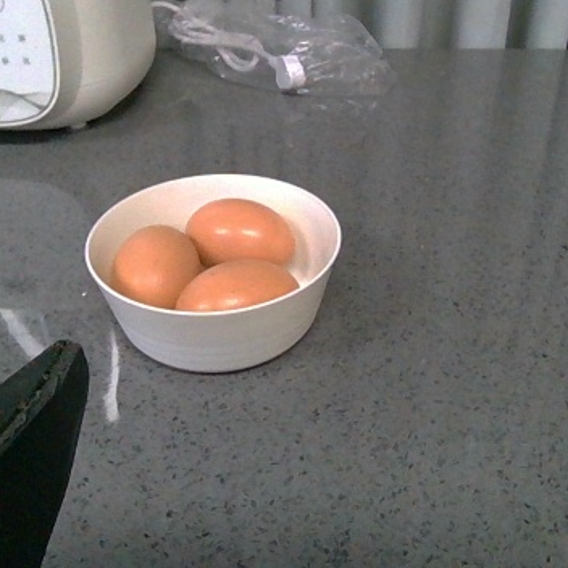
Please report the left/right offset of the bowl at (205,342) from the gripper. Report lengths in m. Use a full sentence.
Compared with the fingertips, the bowl at (205,342) sits off to the side by 0.040 metres to the left.
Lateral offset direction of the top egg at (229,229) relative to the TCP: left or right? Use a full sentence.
Relative to the end effector, the top egg at (229,229) falls on the left.
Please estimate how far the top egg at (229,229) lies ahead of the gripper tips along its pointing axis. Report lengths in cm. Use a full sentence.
The forward distance from the fingertips along the gripper's pointing direction to the top egg at (229,229) is 19.3 centimetres.
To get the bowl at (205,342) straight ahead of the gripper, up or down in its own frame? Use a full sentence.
In gripper coordinates, pointing straight at the bowl at (205,342) requires the gripper to move down.
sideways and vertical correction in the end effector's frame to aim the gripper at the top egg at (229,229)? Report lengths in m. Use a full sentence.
The in-plane displacement from the gripper axis to the top egg at (229,229) amounts to 0.035 metres to the left and 0.094 metres down.
